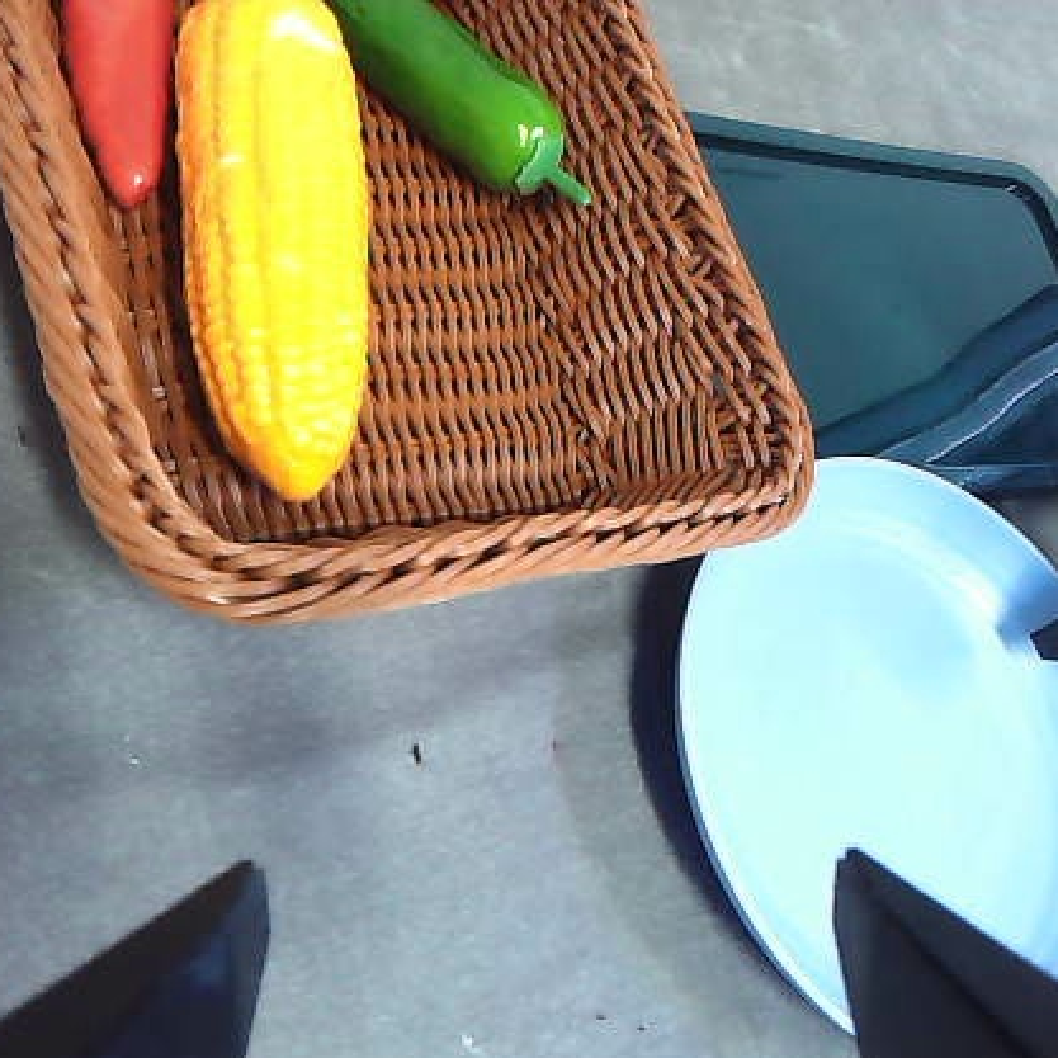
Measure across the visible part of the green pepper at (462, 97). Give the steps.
Physical span ≈ 3.1 cm
Edge pixels: (430, 138), (495, 56)
Span in pixels = sqrt((495 - 430)^2 + (138 - 56)^2) = 105 px
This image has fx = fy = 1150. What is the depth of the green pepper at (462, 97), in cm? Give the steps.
Depth = focal length * physical span / span in pixels = 1150 * 3.1 / 105 = 34.0 cm
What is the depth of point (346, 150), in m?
0.29
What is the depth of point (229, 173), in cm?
27.7
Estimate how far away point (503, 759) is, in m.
0.32
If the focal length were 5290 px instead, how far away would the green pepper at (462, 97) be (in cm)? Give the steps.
Depth = focal length * physical span / span in pixels = 5290 * 3.1 / 105 = 156.2 cm
